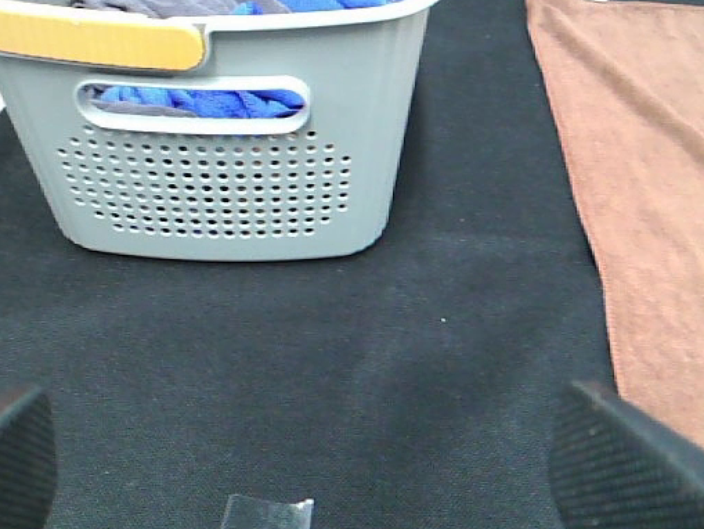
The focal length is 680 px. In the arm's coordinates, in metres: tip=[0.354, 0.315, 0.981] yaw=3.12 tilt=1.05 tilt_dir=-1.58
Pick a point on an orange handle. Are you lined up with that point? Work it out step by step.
Orange handle: pixel (73, 28)
Going straight down, the gripper lands: below the picture
Offset right in the picture ≈ -0.111 m
Offset up in the picture ≈ 0.245 m
Picture right, in the arm's axes = (cos(yaw), sin(yaw)) = (cos(3.12), sin(3.12)) = (-1.000, 0.022)
Picture up, in the arm's axes = (-sin(yaw), cos(yaw)) = (-0.022, -1.000)
Move = offset right × picture right + offset up × picture up = -0.111 × (-1.000, 0.022) + 0.245 × (-0.022, -1.000) = (0.106, -0.247) m
Goal = tip + move = (0.354, 0.315) + (0.106, -0.247) = (0.460, 0.068) m
Length of the move = √(0.106² + (-0.247)²) = 0.269 m
Lined up (within 0.02 m)? 0.269 ≥ 0.02, so no
